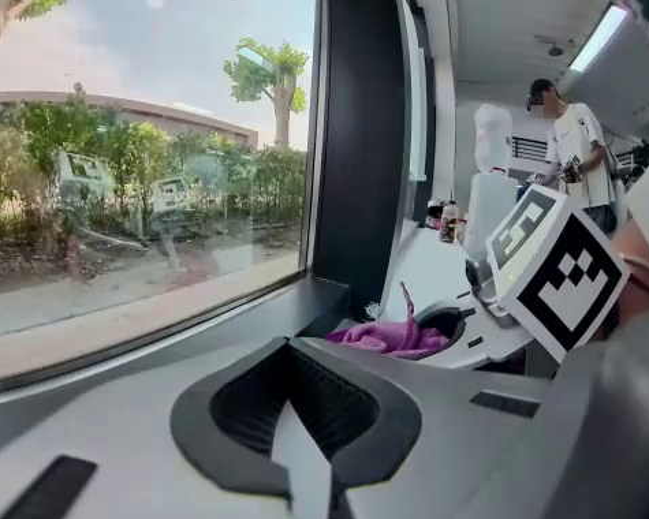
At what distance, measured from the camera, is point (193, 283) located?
7.04 inches

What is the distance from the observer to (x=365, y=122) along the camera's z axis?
0.805 ft

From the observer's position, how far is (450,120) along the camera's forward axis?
2.07 m

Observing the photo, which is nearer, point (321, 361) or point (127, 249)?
point (321, 361)

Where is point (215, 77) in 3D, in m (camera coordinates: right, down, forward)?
(-0.099, -0.177, 0.136)

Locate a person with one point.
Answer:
(563, 159)

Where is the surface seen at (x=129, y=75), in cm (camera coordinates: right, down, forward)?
(-14.0, -13.8, 7.4)

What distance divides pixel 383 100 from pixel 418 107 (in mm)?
1673

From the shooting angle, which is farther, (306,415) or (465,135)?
(465,135)

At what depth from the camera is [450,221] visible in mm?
1079

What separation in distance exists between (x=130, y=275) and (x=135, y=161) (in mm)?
93

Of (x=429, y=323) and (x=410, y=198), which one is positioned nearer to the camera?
(x=429, y=323)

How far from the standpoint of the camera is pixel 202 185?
0.536 ft

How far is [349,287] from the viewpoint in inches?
12.18

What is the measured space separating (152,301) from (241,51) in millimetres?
277

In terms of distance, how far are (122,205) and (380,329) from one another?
0.24 meters

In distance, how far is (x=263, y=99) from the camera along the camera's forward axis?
0.632 ft

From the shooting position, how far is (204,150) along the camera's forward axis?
15.4 centimetres
